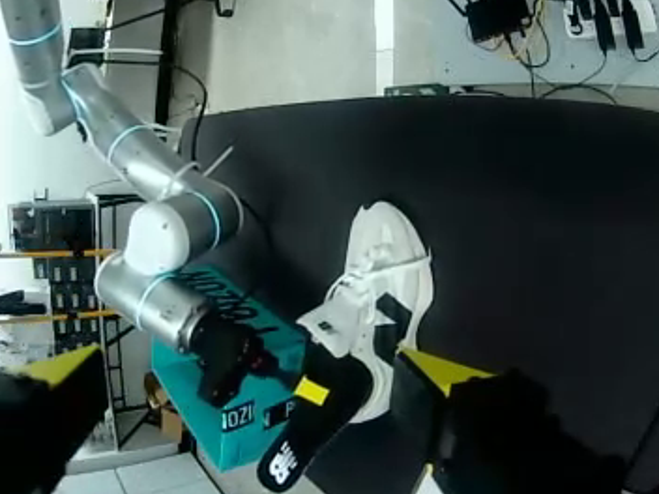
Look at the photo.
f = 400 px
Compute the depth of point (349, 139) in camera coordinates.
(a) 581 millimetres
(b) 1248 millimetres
a
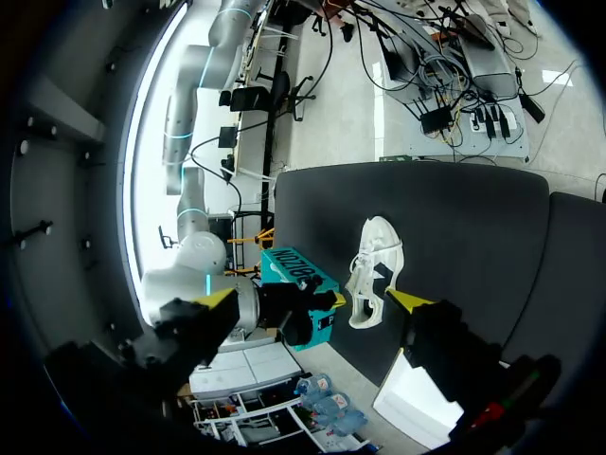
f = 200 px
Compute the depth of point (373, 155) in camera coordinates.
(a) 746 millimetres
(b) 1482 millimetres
b
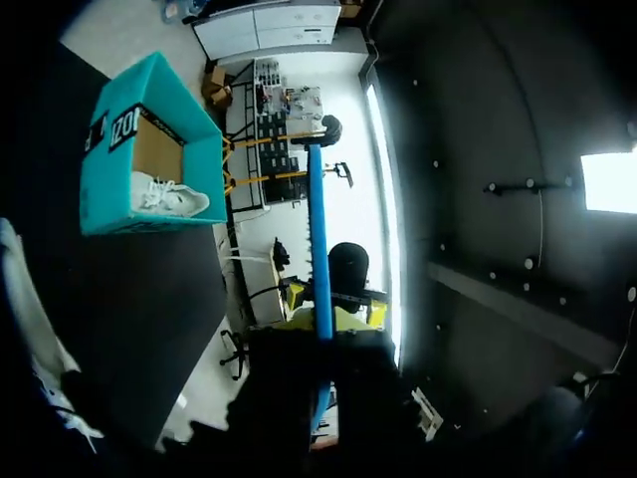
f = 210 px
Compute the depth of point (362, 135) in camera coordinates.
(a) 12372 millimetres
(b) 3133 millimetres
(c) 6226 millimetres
b
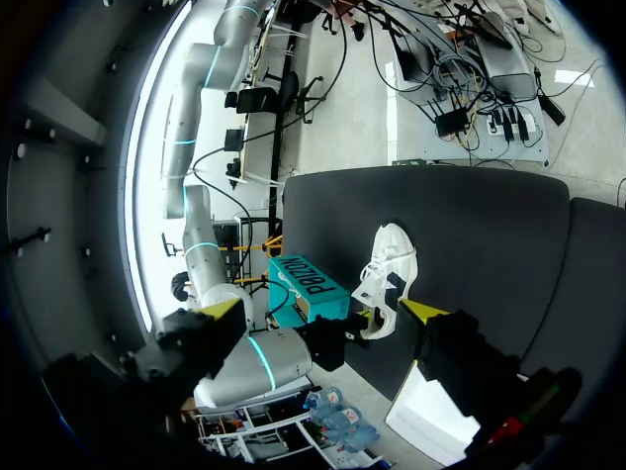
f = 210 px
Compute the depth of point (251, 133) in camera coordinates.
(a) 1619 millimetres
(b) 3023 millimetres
b
